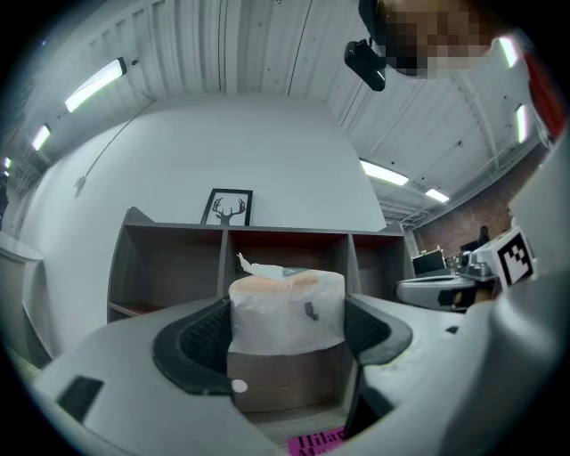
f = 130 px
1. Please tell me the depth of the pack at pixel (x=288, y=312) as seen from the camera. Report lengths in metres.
0.087
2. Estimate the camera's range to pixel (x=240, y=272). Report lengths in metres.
0.369
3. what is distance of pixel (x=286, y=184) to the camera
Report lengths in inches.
21.1
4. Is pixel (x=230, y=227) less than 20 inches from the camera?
Yep
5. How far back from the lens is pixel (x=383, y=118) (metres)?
1.219
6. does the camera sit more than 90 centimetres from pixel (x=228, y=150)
Nope
